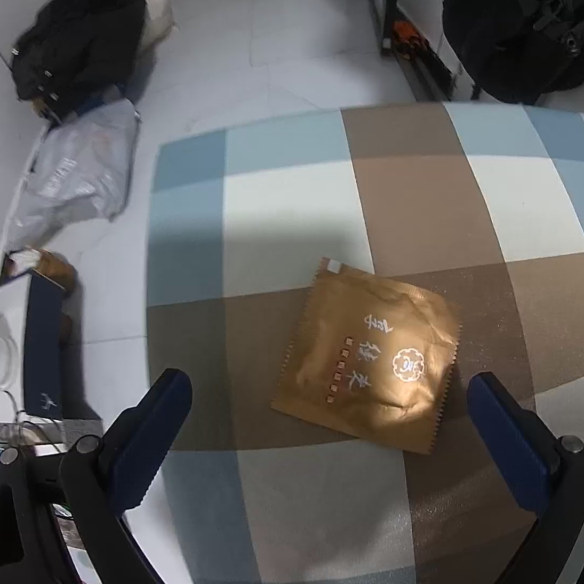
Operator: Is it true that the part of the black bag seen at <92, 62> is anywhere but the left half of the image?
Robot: No
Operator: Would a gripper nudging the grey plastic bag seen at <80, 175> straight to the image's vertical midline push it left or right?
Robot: Right
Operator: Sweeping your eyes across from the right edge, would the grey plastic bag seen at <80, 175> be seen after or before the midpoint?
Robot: After
